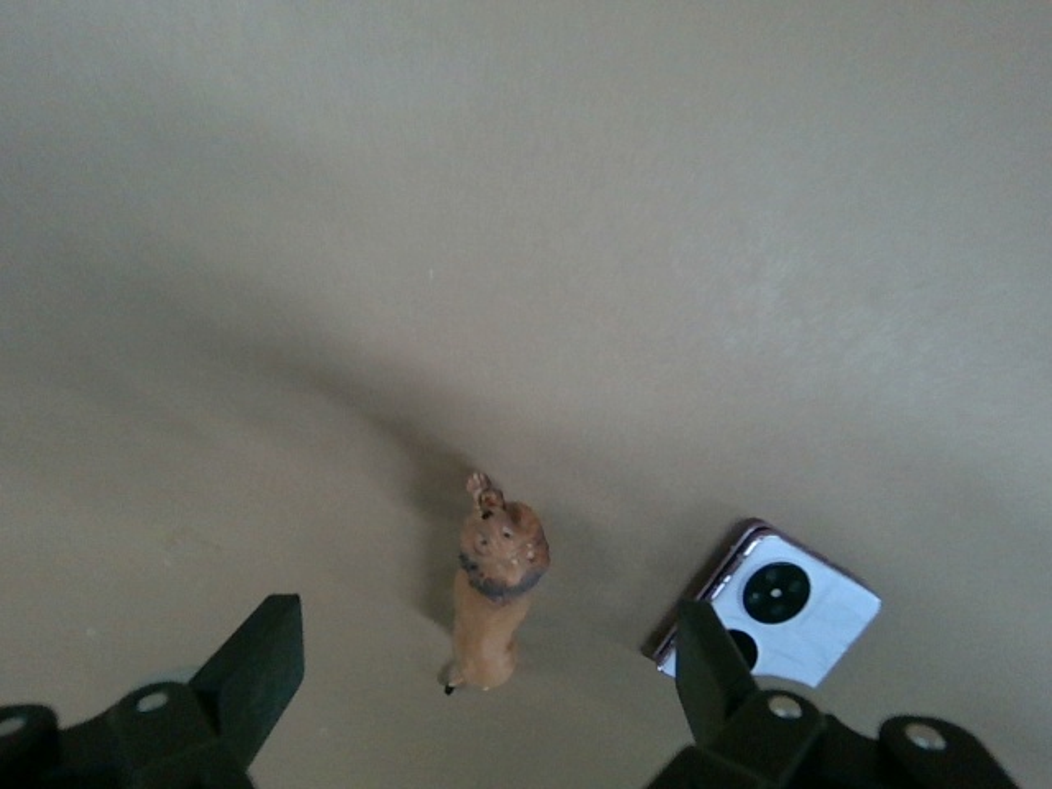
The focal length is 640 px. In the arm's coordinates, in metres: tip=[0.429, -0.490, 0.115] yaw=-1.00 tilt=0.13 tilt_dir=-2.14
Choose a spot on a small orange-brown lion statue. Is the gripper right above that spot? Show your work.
Small orange-brown lion statue: pixel (492, 582)
Where the gripper would land: (491, 557)
Error right in the picture ~ 0.001 m
Error up in the picture ~ -0.010 m
Picture right, in the arm's axes = (cos(yaw), sin(yaw)) = (cos(-1.00), sin(-1.00)) = (0.540, -0.841)
Picture up, in the arm's axes = (-sin(yaw), cos(yaw)) = (0.841, 0.540)
Move = error right * picture right + error up * picture up = 0.001 * (0.540, -0.841) + (-0.010) * (0.841, 0.540) = (-0.008, -0.006) m
Goal = tip + move = (0.429, -0.490) + (-0.008, -0.006) = (0.421, -0.496) m
Distance to move = sqrt((-0.008)**2 + (-0.006)**2) = 0.010 m
Lined up (within 0.02 m)? 0.010 < 0.02, so yes
